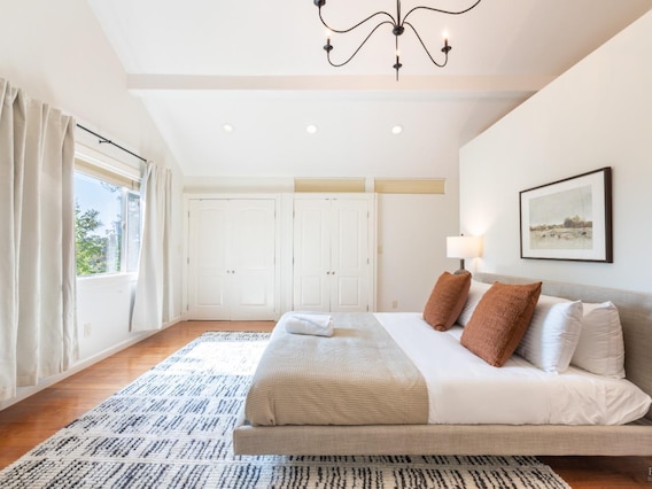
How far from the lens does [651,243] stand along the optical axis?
70.4 inches

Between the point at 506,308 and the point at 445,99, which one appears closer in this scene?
the point at 506,308

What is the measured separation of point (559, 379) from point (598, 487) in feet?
1.65

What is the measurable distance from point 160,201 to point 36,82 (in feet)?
5.76

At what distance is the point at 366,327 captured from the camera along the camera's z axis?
256 centimetres

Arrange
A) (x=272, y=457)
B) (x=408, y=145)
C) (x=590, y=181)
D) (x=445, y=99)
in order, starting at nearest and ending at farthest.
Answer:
(x=272, y=457) → (x=590, y=181) → (x=445, y=99) → (x=408, y=145)

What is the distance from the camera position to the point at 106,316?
3.24 m

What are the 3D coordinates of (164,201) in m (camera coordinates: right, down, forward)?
(-2.09, -0.56, 4.11)

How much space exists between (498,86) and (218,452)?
3977mm

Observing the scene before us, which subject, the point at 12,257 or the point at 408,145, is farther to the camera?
the point at 408,145

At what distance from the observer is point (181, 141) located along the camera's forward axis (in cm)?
447

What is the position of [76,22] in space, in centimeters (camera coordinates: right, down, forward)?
(-218, -194, 275)

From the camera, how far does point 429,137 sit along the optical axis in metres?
4.39

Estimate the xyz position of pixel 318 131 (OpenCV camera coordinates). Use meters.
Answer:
(-0.10, -1.52, 4.30)

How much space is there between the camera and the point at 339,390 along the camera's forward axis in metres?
1.54

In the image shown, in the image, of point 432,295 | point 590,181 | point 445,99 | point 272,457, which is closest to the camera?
point 272,457

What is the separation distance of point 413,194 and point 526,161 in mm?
2339

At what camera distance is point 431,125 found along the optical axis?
422 cm

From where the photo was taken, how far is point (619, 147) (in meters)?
1.97

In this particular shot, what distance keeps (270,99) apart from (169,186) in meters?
1.77

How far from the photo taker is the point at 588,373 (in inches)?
67.6

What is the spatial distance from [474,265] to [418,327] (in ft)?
5.10

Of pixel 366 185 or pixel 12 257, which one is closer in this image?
pixel 12 257
